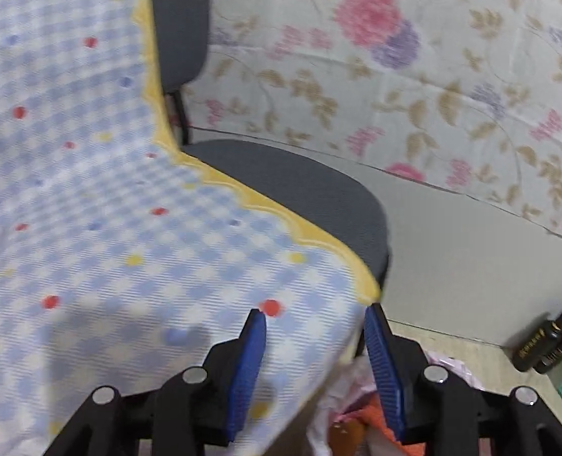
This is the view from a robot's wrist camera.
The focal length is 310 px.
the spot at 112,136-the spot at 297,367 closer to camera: spot at 297,367
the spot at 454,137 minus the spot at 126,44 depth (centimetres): 13.5
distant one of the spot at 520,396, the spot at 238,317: spot at 238,317
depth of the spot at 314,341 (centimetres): 21.2
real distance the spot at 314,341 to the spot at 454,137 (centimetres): 45.6
